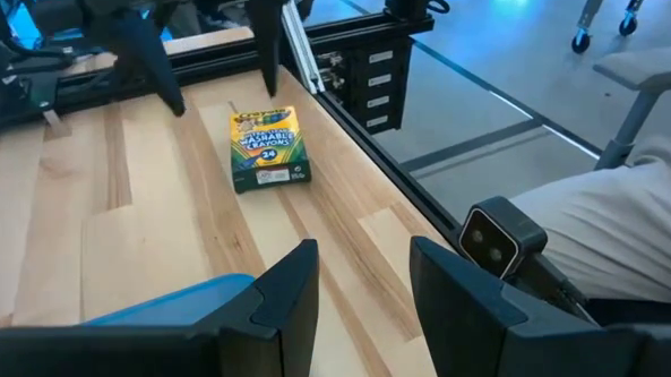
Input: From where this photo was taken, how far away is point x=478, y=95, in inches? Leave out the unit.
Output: 88
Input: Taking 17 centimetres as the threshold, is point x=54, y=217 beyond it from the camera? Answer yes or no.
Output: yes
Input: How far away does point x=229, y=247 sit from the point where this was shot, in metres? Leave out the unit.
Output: 0.30
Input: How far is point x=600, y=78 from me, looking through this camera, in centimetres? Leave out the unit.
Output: 235
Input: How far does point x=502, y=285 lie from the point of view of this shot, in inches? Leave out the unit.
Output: 3
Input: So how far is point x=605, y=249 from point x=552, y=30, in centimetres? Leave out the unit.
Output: 314
